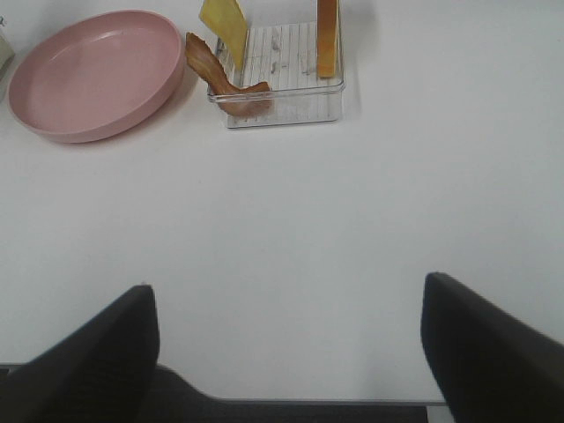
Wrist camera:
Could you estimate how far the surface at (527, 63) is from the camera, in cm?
The surface at (527, 63) sits about 45.7 centimetres away.
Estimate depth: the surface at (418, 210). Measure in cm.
37.6 centimetres, roughly.
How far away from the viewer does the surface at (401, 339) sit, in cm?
About 31.8 centimetres from the camera.
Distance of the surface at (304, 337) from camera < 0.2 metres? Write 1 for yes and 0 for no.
0
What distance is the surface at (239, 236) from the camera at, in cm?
Roughly 38.5 centimetres.
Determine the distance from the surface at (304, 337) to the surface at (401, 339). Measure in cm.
I'd say 7.0 centimetres.
